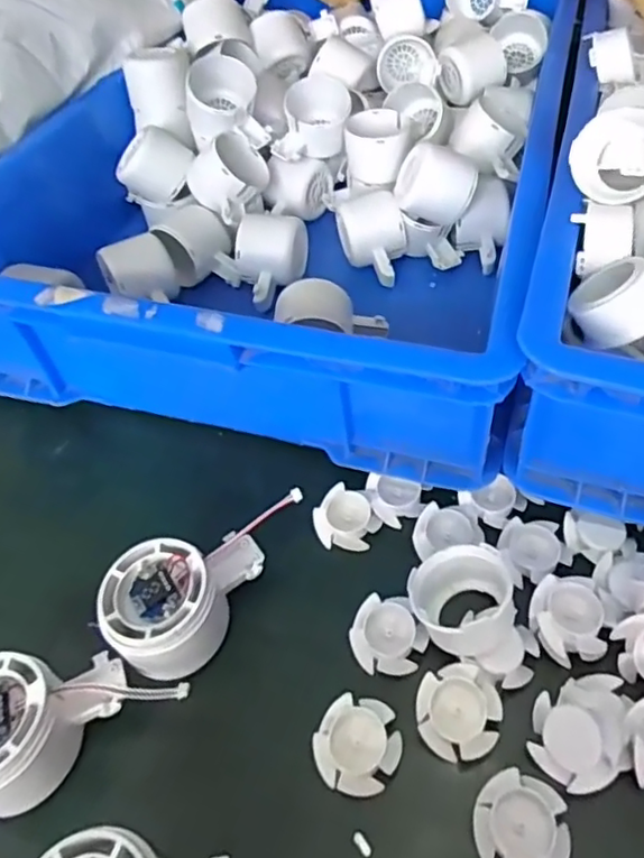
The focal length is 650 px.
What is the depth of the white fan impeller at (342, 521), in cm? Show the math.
Opposite edges: (343, 483), (343, 550)
True span ≈ 4.1 cm
Apparent span = 550 - 483 = 67 px
Depth = focal length * true span / apparent span = 650 * 4.1 / 67 = 39.8 cm
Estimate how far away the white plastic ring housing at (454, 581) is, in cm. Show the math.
Opposite edges: (461, 545), (461, 658)
True span ≈ 6.0 cm
Apparent span = 658 - 545 = 113 px
Depth = focal length * true span / apparent span = 650 * 6.0 / 113 = 34.5 cm
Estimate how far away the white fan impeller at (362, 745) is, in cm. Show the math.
Opposite edges: (350, 693), (350, 797)
True span ≈ 5.0 cm
Apparent span = 797 - 693 = 104 px
Depth = focal length * true span / apparent span = 650 * 5.0 / 104 = 31.2 cm
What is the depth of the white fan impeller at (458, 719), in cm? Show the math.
Opposite edges: (458, 662), (458, 761)
True span ≈ 4.9 cm
Apparent span = 761 - 662 = 99 px
Depth = focal length * true span / apparent span = 650 * 4.9 / 99 = 32.2 cm
